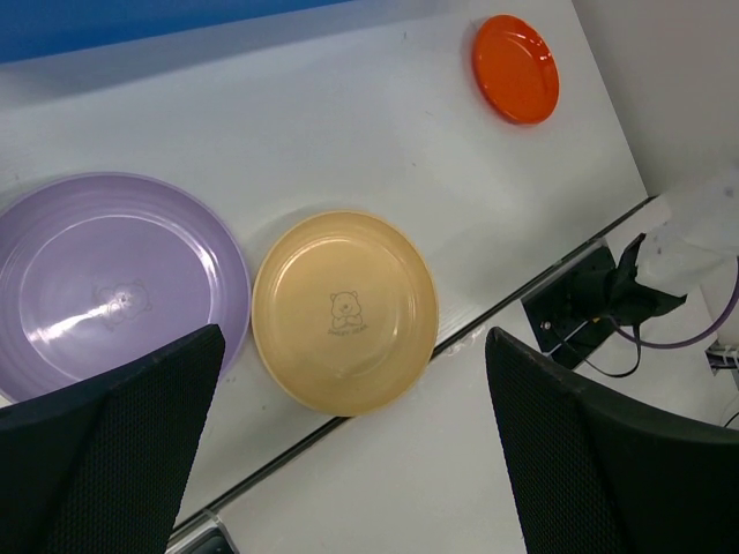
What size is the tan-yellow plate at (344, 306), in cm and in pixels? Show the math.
Physical span ≈ 20.1 cm
Edge pixels: (344, 211), (344, 414)
Span in the image = 414 - 211 = 203 px
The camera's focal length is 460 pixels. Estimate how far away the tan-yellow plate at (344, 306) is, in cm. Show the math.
Depth = focal length × physical span / span in the image = 460 × 20.1 / 203 = 45.5 cm
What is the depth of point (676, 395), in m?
0.707
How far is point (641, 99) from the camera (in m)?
0.709
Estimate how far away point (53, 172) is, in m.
0.357
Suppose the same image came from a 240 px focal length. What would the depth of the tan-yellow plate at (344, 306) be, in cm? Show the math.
Depth = focal length × physical span / span in the image = 240 × 20.1 / 203 = 23.8 cm
